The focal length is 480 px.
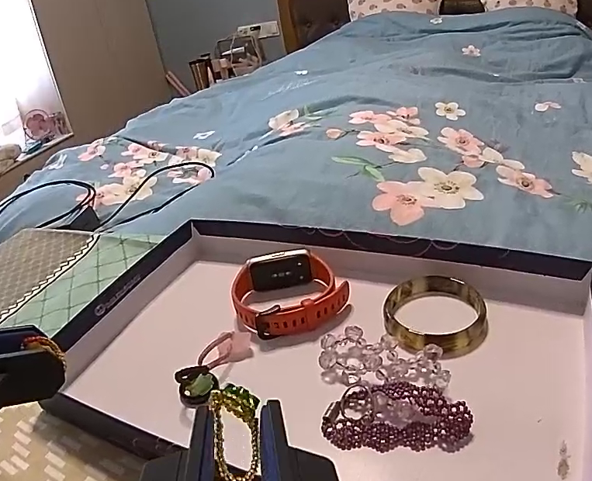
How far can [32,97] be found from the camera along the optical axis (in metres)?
2.32

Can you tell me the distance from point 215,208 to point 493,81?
2.919ft

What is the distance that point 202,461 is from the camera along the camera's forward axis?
0.09 meters

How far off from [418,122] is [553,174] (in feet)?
0.80

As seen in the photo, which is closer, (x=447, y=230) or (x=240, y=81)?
(x=447, y=230)

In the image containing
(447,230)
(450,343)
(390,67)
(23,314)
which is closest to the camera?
(450,343)

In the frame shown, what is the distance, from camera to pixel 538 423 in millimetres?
195

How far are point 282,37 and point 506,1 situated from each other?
1173mm

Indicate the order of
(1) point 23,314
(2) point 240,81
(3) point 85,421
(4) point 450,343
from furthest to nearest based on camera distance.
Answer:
(2) point 240,81
(1) point 23,314
(4) point 450,343
(3) point 85,421

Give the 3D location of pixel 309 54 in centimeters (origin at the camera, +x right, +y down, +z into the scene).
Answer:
(6.4, -70.3, 171.0)

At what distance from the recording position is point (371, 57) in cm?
155.1

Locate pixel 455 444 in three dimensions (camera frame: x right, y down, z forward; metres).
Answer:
(0.075, 0.090, 0.194)

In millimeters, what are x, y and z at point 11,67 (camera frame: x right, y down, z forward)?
(-1557, -1047, 2232)

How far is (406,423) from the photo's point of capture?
20.7cm

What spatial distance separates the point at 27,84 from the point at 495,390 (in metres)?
2.77

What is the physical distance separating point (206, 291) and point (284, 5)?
2290 millimetres

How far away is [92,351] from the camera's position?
0.929 ft

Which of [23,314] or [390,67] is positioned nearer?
[23,314]

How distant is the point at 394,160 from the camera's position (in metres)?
0.62

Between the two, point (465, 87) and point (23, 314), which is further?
point (465, 87)

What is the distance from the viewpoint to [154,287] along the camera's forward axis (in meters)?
0.34

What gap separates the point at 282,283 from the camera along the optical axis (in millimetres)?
319

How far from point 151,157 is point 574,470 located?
1.01m
